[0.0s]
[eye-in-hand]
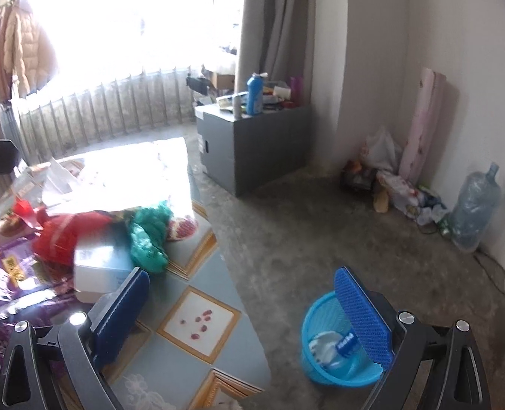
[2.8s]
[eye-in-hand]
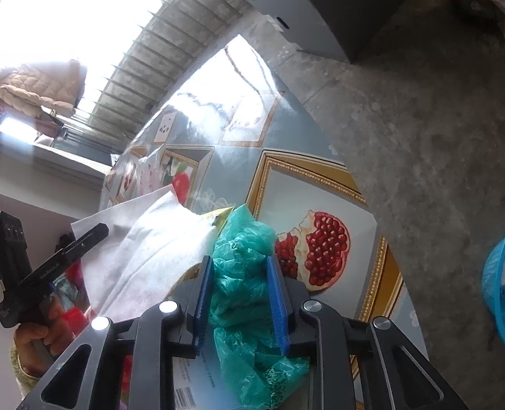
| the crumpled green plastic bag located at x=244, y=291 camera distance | 0.4 feet |
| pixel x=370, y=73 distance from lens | 2.1 feet |
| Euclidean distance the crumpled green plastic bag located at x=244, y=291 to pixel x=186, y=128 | 1.0 feet |
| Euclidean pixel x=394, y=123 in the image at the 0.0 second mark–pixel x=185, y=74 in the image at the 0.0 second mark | 6.3 feet |
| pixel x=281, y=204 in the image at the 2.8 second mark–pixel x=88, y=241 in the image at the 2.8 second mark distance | 0.7 feet |
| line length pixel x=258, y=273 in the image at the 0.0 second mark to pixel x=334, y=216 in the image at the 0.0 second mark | 1.7 feet |
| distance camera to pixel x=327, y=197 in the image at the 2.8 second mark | 0.6 feet |
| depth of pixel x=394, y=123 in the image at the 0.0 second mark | 4.3 feet |
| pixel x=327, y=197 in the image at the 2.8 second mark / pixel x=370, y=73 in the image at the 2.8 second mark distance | 2.5 feet |
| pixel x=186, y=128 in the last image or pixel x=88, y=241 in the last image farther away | pixel x=186, y=128 in the last image |
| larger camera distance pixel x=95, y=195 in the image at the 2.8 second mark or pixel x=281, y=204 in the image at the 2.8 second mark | pixel x=95, y=195 in the image at the 2.8 second mark |
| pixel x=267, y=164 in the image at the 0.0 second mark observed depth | 4.0 feet |
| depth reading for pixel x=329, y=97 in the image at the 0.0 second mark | 3.9 feet |
